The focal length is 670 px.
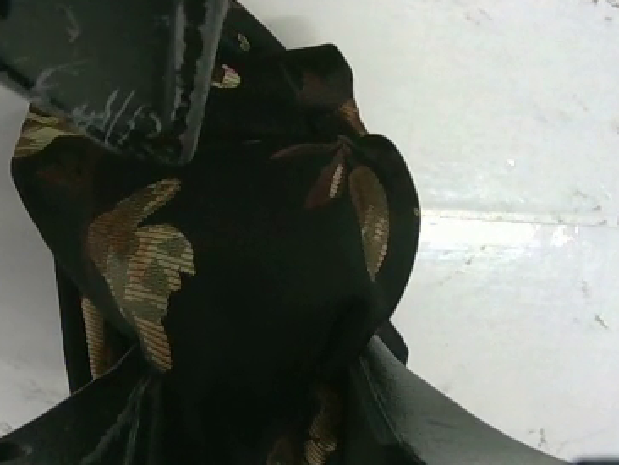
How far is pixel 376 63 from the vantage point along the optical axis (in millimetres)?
153

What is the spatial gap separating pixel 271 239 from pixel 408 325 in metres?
0.08

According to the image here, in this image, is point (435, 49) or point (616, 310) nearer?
point (435, 49)

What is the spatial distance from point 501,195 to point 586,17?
0.04 m

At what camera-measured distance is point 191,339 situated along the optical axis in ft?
0.33

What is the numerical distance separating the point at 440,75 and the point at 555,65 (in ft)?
0.09

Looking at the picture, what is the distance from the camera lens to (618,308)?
0.18m

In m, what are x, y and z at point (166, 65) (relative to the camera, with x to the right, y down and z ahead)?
(-0.016, -0.018, 0.071)

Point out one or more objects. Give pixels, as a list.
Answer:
- rolled tie [225, 256]

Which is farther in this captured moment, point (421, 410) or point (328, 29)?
point (328, 29)

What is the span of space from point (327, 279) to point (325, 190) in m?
0.01

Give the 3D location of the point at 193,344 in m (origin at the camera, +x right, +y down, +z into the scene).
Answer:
(-0.018, 0.017, 0.102)

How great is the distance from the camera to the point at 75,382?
154 mm

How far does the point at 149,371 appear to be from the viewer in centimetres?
10.3

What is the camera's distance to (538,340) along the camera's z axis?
7.13 inches

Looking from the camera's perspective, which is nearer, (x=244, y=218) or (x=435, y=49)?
(x=244, y=218)

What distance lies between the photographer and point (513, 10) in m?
0.15

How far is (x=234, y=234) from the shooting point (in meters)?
0.10
